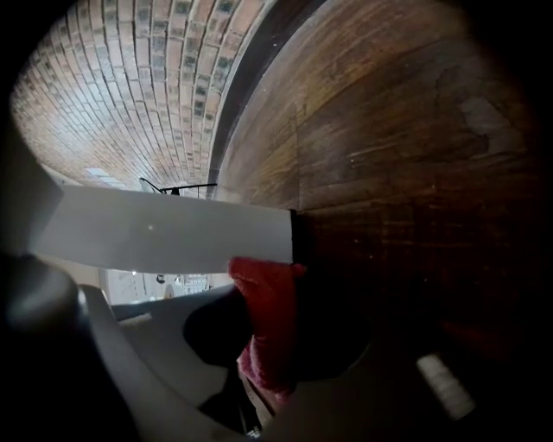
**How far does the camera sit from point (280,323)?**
6.8 centimetres.

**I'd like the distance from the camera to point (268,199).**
18.9 centimetres.

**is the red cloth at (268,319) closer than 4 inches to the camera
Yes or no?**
Yes.

